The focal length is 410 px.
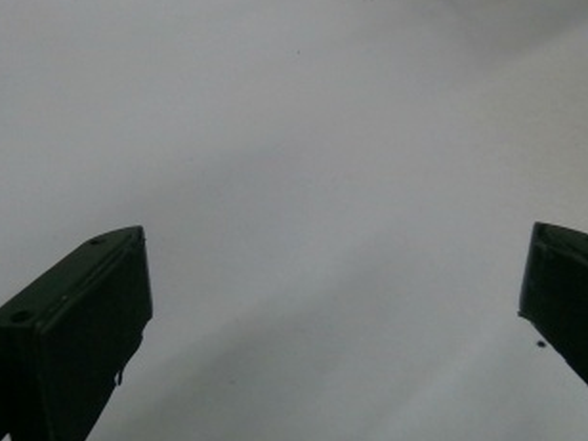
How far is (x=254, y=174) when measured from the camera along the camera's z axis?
172 millimetres

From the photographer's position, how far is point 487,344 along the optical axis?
0.448ft

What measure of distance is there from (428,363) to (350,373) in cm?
2.6

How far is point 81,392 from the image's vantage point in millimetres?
67

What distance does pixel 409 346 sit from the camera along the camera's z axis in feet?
0.44

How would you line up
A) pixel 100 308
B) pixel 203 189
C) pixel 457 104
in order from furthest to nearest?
pixel 457 104, pixel 203 189, pixel 100 308

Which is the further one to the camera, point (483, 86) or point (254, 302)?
point (483, 86)

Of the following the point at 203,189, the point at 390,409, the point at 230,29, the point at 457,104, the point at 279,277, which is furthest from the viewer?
the point at 230,29

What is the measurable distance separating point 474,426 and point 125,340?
101mm

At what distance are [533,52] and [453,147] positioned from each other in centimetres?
11.8

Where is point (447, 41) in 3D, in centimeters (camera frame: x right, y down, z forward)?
(9.4, -11.0, 25.2)

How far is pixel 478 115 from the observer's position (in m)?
0.21

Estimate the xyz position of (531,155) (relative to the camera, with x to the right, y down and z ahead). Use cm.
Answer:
(11.3, -3.1, 19.6)

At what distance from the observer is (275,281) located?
14.3cm

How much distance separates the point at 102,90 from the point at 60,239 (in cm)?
8.5

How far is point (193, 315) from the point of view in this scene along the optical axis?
0.13 meters

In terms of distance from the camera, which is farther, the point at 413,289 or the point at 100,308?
the point at 413,289

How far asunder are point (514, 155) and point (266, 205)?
0.400 feet

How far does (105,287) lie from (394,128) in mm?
158

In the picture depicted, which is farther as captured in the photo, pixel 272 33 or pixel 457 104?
pixel 272 33

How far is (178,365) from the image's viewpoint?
0.12m

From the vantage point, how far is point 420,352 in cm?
13.3

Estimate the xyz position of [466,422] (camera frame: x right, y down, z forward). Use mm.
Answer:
(51, 59, 121)
